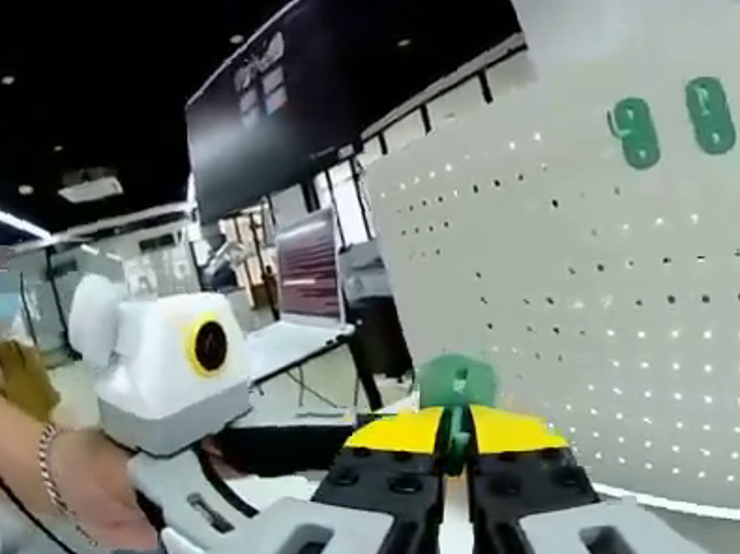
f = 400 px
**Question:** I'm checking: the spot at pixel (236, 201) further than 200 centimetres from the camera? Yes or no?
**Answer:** no

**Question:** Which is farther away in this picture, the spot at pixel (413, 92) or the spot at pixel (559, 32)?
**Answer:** the spot at pixel (413, 92)

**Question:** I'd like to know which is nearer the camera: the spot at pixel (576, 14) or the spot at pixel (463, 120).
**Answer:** the spot at pixel (463, 120)

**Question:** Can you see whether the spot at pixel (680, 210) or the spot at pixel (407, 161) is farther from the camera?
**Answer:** the spot at pixel (407, 161)

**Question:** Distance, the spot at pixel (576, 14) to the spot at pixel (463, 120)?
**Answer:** approx. 269.6 centimetres

